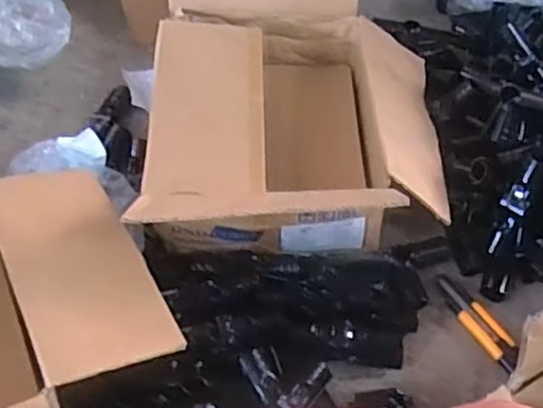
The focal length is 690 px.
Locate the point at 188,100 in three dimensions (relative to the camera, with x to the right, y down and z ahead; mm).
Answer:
(-106, -132, 882)

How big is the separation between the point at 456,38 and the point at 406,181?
0.41 m

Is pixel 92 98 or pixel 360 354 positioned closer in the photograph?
pixel 360 354

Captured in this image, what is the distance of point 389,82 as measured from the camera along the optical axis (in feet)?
3.00

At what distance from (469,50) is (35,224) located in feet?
2.21

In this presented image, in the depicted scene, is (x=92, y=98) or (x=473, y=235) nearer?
(x=473, y=235)

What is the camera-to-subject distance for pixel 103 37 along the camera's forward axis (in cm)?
110.6

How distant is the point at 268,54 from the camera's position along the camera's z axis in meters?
1.05

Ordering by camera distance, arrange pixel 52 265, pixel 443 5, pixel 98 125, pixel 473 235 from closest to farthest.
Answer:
1. pixel 52 265
2. pixel 473 235
3. pixel 98 125
4. pixel 443 5

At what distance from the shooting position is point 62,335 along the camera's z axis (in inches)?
25.88

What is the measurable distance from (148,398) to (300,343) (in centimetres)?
17.4

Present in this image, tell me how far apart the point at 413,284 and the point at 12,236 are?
1.511ft

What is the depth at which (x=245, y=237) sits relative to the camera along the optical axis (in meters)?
0.81

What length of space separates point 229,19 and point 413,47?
29.4 centimetres

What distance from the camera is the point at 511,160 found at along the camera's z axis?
851 mm

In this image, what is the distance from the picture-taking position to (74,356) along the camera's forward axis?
0.65 metres

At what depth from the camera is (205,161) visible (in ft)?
2.73

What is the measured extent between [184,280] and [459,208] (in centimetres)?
35.0

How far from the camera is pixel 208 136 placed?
0.85m

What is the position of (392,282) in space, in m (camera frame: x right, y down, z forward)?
(0.149, 0.096, 0.851)

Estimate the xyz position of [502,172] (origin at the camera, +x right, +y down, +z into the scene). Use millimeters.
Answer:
(289, -40, 853)

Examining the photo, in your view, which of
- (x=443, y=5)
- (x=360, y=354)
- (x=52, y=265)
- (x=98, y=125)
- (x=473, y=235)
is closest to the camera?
(x=52, y=265)

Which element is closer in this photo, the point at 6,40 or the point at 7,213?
the point at 7,213
